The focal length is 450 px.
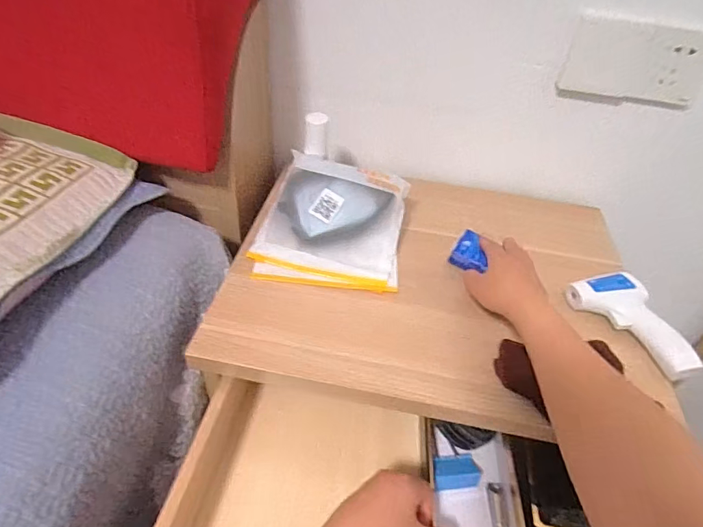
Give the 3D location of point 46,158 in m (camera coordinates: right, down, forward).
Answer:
(-0.334, -0.115, 0.487)

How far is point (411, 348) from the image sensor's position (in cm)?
49.6

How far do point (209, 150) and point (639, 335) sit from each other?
527mm

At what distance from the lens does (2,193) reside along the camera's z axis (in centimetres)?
43.2

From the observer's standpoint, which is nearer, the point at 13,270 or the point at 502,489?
the point at 13,270

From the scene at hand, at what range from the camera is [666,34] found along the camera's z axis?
541 mm

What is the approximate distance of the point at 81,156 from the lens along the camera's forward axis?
508 millimetres

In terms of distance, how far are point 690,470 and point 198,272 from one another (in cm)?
47.4

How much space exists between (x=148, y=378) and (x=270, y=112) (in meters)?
0.422

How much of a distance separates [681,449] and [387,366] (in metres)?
0.263

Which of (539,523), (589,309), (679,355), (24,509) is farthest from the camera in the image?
(589,309)

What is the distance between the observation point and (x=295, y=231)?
22.35 inches

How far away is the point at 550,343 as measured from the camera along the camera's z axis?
1.217 feet

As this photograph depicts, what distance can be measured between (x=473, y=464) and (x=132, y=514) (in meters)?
0.363

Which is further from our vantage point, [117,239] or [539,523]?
[117,239]

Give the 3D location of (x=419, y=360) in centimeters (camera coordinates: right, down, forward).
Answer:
(7.2, 10.4, 48.7)

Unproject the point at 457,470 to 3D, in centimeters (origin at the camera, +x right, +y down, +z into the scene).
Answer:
(11.7, 23.0, 50.8)

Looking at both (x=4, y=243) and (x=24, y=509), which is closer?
(x=24, y=509)

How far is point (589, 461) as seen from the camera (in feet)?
0.991

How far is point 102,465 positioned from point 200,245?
0.832ft

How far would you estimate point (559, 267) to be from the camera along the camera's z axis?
0.592 meters

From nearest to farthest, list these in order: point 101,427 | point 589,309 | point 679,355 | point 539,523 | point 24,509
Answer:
point 24,509 < point 101,427 < point 539,523 < point 679,355 < point 589,309

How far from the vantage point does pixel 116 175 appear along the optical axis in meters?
0.516
